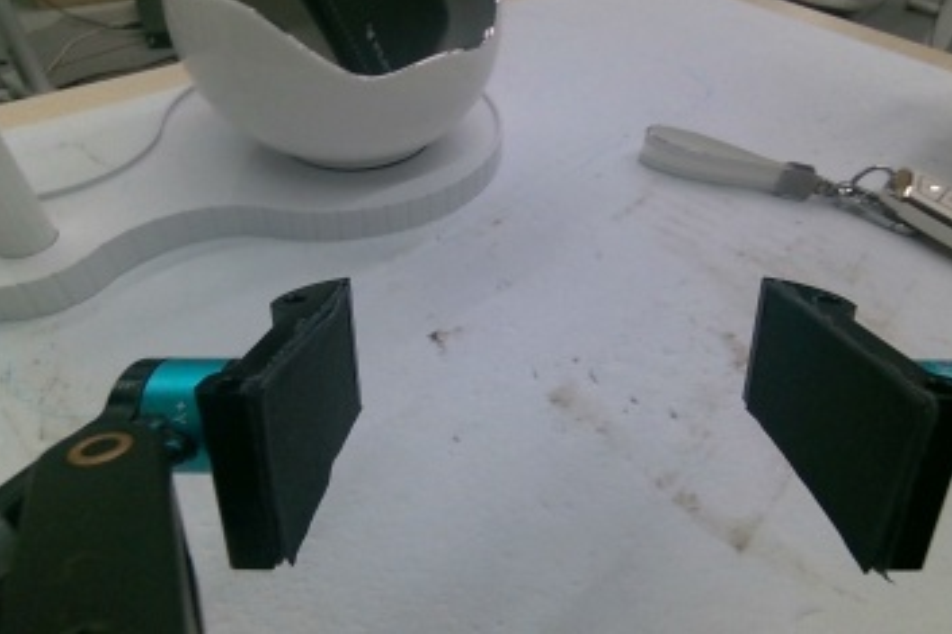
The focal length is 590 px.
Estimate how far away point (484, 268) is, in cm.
24.6
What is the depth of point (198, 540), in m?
0.158
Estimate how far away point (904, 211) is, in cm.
28.5
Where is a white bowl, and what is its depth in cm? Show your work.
Location: (349, 120)
Edge pixels: (195, 78), (486, 78)
Span in the image = 486 − 195 = 291 px
True span ≈ 11.5 cm
Depth = focal length × true span ÷ span in the image = 590 × 11.5 ÷ 291 = 23.3 cm
